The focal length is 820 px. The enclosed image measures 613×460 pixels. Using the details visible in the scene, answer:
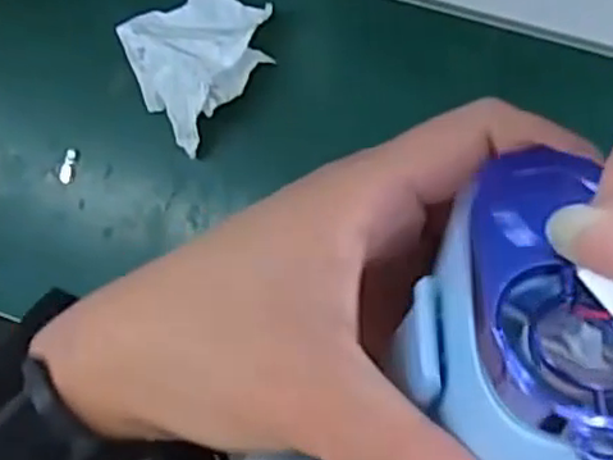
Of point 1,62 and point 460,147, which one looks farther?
point 1,62

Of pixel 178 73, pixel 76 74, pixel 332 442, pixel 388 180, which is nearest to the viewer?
pixel 332 442

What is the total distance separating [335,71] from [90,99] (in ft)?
0.594

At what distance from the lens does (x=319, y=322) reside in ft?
0.598

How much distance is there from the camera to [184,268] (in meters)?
0.205

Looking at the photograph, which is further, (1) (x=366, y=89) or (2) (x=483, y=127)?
(1) (x=366, y=89)

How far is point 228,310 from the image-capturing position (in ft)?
0.626

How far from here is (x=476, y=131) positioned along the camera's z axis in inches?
7.81

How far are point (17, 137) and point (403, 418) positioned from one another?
500 millimetres

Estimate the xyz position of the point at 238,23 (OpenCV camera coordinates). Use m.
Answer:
(-0.046, -0.141, 0.554)

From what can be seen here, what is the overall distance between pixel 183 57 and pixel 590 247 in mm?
433

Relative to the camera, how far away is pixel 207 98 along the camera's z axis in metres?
0.539

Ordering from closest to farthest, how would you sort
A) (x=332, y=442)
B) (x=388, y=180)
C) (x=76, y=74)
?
(x=332, y=442) < (x=388, y=180) < (x=76, y=74)

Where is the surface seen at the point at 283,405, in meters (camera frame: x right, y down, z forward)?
(-0.005, 0.038, 0.177)

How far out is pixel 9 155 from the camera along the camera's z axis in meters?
0.596

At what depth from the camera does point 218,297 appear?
7.61 inches

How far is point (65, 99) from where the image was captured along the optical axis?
1.957 ft

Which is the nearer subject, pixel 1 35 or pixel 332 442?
pixel 332 442

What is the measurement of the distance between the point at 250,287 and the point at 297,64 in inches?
15.82

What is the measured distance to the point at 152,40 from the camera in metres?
0.536

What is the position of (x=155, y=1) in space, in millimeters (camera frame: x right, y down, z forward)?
(-107, -161, 573)

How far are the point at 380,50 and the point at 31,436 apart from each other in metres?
0.424

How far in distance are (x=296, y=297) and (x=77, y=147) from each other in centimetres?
44.4
